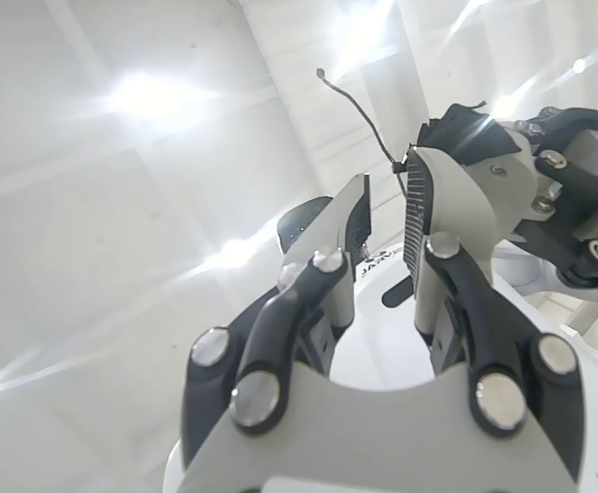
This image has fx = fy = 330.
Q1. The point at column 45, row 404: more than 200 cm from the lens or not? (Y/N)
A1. Y

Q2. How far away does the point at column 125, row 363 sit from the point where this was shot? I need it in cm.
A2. About 286.9 cm from the camera.

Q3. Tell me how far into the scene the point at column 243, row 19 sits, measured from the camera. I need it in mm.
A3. Somewhere near 2234 mm.

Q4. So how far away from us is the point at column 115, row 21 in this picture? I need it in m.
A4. 2.137 m, roughly.

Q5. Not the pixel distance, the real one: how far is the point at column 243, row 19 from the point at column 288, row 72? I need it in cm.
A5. Looks like 50.5 cm.

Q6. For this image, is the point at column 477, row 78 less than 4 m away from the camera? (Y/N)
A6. Y

